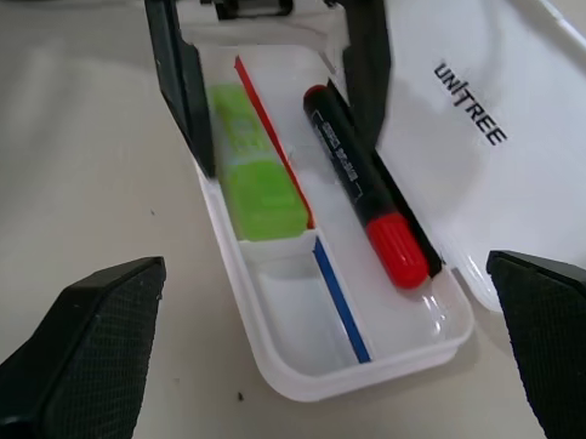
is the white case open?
Yes, it's open.
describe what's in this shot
An open white case on a pale surface holds a red-and-black marker, a bright green item and thin red and blue strips, with dark gripper parts in view around it.
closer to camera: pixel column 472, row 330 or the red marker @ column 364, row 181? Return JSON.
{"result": "pixel column 472, row 330"}
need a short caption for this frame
Gripper over a white case of stationery
